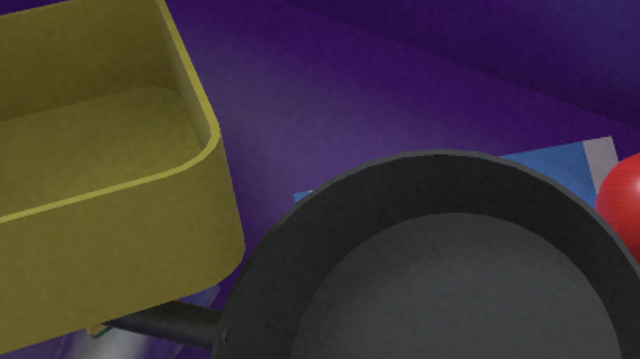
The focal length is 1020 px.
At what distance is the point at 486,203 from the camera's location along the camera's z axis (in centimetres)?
54.5

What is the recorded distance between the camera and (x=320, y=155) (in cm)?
73.5

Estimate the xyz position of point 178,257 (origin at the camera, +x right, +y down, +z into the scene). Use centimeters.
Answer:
(-6.7, 3.8, 51.0)

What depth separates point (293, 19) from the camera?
2.545ft

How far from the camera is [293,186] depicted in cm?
72.9

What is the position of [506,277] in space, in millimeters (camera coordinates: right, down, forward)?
(100, 53, 542)

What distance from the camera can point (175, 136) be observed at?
2.102 ft

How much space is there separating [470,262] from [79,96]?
0.954 ft

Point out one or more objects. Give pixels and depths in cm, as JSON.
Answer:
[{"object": "bin", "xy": [22, 148], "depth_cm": 65.2}, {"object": "pan", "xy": [434, 351], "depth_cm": 55.0}]

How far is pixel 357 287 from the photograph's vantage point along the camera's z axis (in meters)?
0.573

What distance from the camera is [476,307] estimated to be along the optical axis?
0.545m

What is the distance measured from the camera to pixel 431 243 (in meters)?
0.562
